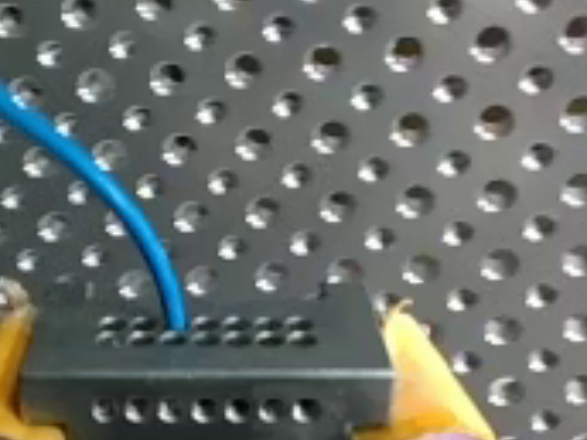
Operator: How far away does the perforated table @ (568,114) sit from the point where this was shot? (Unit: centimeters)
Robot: It's about 26.4 cm away.
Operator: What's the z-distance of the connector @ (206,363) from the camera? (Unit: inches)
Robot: Looks like 4.4 in.
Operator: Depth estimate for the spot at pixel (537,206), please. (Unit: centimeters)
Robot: Somewhere near 27.0 cm.
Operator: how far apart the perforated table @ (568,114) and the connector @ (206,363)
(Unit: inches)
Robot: roughly 6.9 in
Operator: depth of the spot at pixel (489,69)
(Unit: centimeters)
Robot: About 25.6 cm.
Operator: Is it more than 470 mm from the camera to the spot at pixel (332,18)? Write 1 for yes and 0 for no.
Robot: 0
